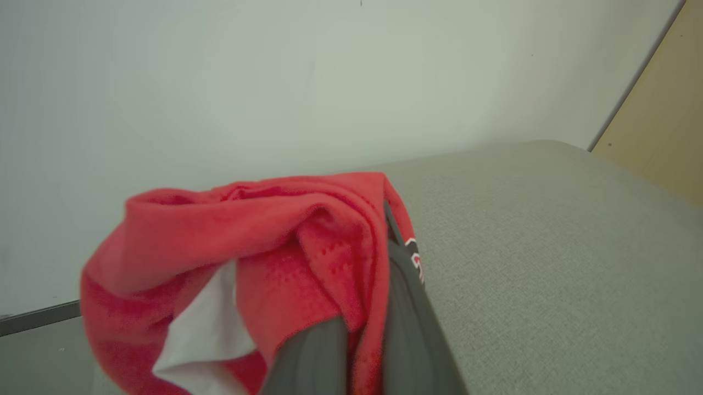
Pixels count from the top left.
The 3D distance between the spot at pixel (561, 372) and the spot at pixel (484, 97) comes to 53 centimetres.
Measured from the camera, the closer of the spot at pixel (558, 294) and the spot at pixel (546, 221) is the spot at pixel (558, 294).
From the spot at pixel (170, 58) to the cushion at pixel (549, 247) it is 54 centimetres.
